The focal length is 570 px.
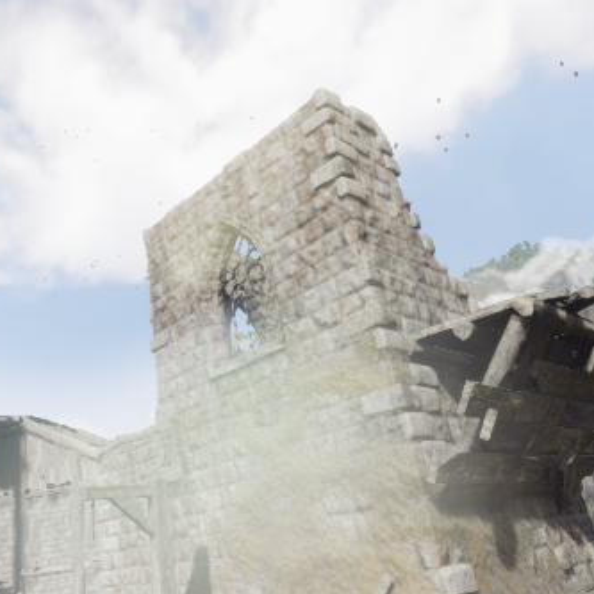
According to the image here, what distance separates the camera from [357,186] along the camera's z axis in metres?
10.4

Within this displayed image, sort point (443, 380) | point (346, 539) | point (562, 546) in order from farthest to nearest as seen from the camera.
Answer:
1. point (562, 546)
2. point (443, 380)
3. point (346, 539)

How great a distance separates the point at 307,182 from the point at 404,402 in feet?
14.6

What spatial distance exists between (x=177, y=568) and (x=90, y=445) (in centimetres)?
1241

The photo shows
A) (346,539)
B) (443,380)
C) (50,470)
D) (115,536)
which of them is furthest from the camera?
(50,470)

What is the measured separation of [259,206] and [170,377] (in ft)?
14.1

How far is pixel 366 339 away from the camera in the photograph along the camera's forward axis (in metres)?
9.33

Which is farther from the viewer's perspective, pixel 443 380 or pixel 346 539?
pixel 443 380

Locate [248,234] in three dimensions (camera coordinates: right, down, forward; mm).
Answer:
(-1047, -1283, 11650)

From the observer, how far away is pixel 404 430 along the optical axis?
8642 mm

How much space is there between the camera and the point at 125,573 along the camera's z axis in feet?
47.3

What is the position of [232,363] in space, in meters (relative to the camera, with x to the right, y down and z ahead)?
(-1.33, 1.30, 11.25)

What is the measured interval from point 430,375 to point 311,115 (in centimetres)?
530

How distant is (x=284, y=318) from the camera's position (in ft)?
34.8

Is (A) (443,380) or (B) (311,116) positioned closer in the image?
(A) (443,380)

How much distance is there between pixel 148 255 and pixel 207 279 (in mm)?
2629

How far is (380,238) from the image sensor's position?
10436 millimetres

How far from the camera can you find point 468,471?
8.60 m

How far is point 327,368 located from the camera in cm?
973

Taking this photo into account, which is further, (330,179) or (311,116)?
(311,116)

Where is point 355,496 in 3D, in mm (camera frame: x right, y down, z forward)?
(828, 3035, 8937)

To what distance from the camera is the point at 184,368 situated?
12.3 metres

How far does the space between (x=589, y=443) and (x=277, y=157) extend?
8.03m
